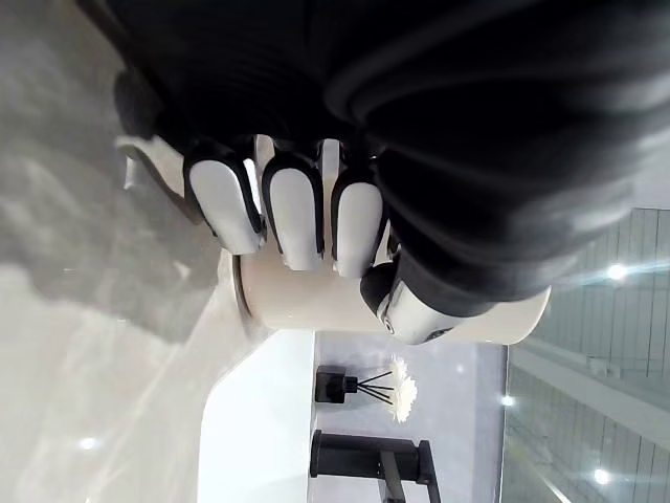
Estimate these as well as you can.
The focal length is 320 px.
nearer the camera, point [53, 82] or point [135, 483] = Point [53, 82]
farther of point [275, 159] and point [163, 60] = Point [275, 159]
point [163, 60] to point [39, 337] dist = 6 cm
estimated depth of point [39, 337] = 6 cm
